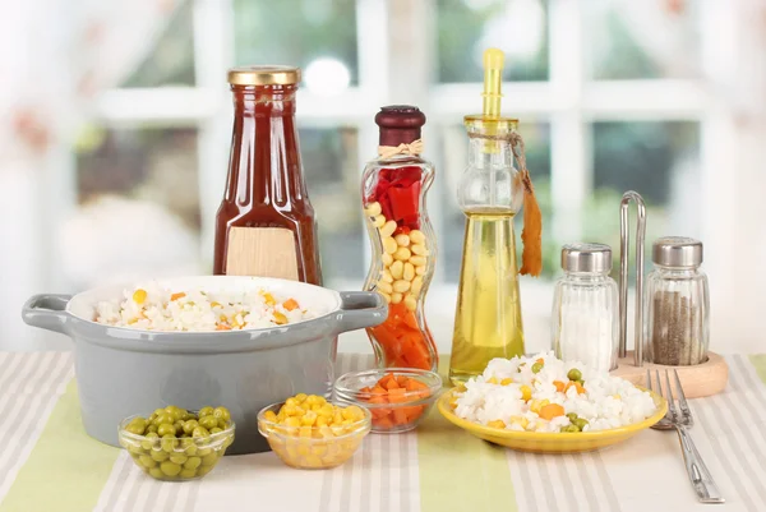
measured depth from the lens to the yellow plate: 141 centimetres
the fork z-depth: 145 centimetres
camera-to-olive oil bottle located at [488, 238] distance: 160 centimetres
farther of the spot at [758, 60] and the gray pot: The spot at [758, 60]
